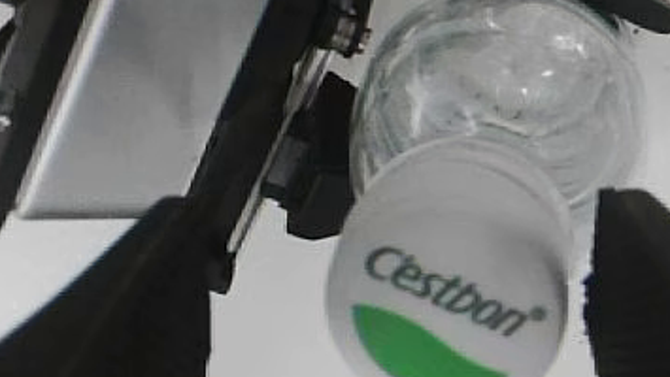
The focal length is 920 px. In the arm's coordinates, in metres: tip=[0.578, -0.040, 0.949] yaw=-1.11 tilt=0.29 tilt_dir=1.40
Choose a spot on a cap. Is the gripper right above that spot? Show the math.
Cap: at (448, 302)
Where the gripper would land: (401, 263)
Offset right in the picture ≈ 0.006 m
Offset up in the picture ≈ -0.003 m
Picture right, in the arm's axes = (cos(yaw), sin(yaw)) = (cos(-1.11), sin(-1.11)) = (0.445, -0.896)
Picture up, in the arm's axes = (-sin(yaw), cos(yaw)) = (0.896, 0.445)
Move = offset right × picture right + offset up × picture up = 0.006 × (0.445, -0.896) + (-0.003) × (0.896, 0.445) = (0.000, -0.007) m
New position = tip + move = (0.578, -0.040) + (0.000, -0.007) = (0.578, -0.047) m
Distance to move = √(0.000² + (-0.007)²) = 0.007 m
Lined up (within 0.02 m)? 0.007 < 0.02, so yes
